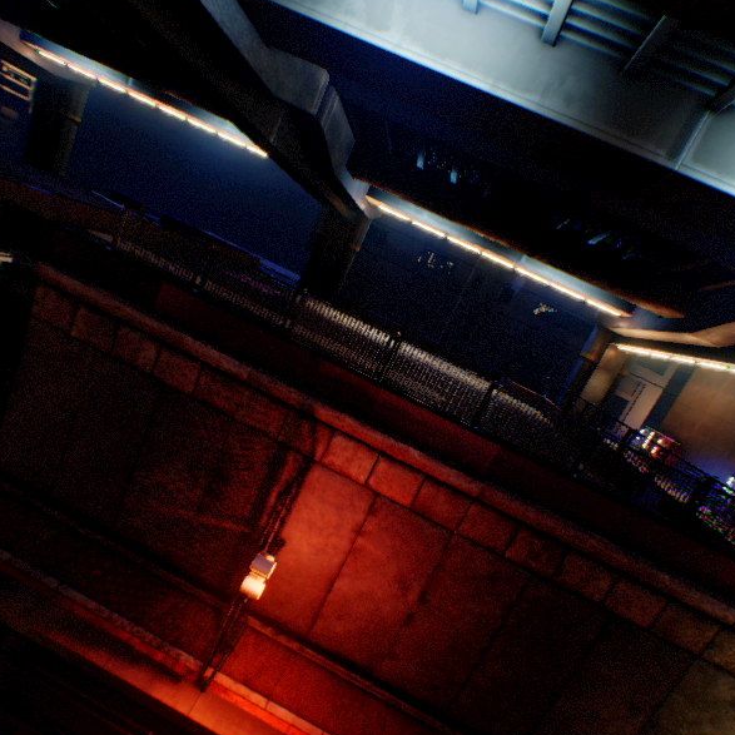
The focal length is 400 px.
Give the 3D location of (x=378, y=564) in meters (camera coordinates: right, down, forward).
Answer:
(0.30, 4.89, 9.90)

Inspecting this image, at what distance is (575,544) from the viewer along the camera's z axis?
8.75 meters

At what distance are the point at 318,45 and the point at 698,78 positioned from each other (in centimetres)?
826

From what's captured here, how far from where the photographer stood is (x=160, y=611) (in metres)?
9.93

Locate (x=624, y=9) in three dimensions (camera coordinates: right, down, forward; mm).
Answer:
(4516, -6279, 6933)

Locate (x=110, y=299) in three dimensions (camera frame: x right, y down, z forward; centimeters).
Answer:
(-624, -164, 1002)

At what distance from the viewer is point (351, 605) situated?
33.4 ft

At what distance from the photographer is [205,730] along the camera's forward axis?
26.7ft

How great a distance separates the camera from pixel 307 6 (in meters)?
8.96

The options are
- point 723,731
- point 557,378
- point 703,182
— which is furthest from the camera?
point 557,378

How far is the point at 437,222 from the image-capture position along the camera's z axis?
24.8 meters

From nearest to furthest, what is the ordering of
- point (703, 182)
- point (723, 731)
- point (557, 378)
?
point (703, 182) → point (723, 731) → point (557, 378)

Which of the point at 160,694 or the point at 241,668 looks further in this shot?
the point at 241,668

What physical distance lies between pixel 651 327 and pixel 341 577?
20.0 metres

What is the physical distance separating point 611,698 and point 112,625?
11728mm

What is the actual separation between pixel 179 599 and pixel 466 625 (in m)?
7.29

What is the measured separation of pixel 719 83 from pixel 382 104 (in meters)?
11.8

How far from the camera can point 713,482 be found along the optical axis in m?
10.6

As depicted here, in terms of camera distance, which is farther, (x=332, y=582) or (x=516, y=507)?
(x=332, y=582)

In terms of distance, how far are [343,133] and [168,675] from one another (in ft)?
65.1

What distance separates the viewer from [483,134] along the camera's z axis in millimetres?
10344

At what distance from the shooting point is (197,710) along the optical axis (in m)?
8.28

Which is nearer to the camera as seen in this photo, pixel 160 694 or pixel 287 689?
pixel 160 694
